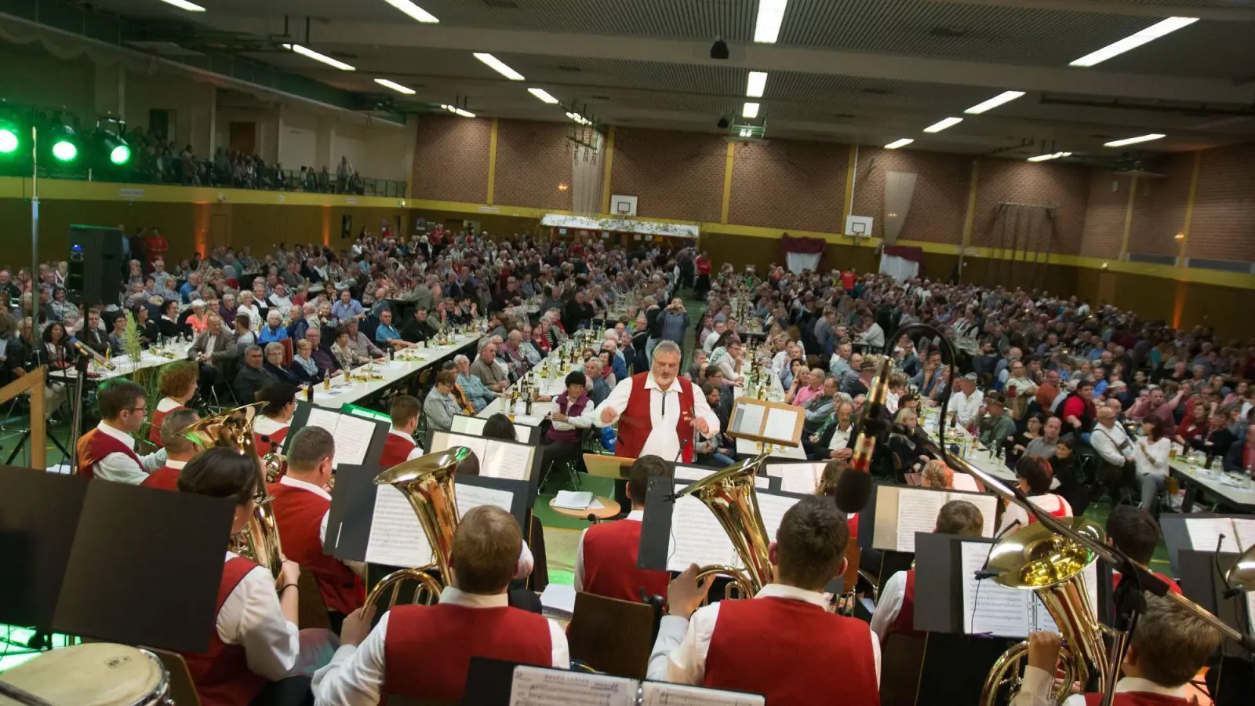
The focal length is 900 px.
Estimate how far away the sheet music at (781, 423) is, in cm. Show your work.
Opposite edges: (764, 426), (802, 425)
Physical size: about 31.9 cm
Size in the image = sqrt((802 - 764)^2 + (426 - 425)^2) = 38 px
Distance = focal length * physical size / size in the image = 900 * 31.9 / 38 = 755.5 cm
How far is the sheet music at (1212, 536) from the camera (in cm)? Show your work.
Opposite edges: (1191, 543), (1247, 543)
Physical size: about 34.0 cm
Size in the image = 1247 - 1191 = 56 px
Distance = focal length * physical size / size in the image = 900 * 34.0 / 56 = 546.4 cm
